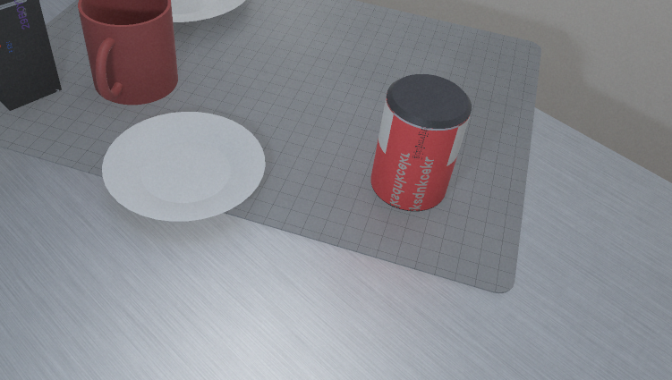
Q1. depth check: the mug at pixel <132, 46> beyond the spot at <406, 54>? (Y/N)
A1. N.

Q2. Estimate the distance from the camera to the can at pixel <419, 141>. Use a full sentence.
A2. From the viewpoint of this photo, the can at pixel <419, 141> is 537 mm away.

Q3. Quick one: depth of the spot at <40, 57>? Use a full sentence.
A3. The depth of the spot at <40, 57> is 637 mm.

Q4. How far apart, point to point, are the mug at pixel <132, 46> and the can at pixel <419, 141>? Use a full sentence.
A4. The estimated distance from the can at pixel <419, 141> to the mug at pixel <132, 46> is 301 mm.

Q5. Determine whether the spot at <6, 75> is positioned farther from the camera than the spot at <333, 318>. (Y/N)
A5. Y.

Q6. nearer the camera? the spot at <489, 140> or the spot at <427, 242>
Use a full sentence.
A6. Weighing the spot at <489, 140> against the spot at <427, 242> for camera distance, the nearer is the spot at <427, 242>.

